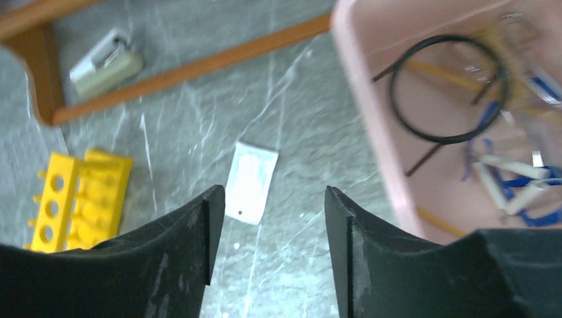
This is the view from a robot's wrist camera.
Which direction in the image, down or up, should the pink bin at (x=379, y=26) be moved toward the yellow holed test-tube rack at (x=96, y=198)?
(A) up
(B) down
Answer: (B)
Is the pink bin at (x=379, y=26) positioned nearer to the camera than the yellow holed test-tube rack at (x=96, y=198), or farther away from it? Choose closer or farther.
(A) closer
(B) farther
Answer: (A)
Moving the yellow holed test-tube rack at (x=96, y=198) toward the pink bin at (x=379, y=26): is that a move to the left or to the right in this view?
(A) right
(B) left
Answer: (A)
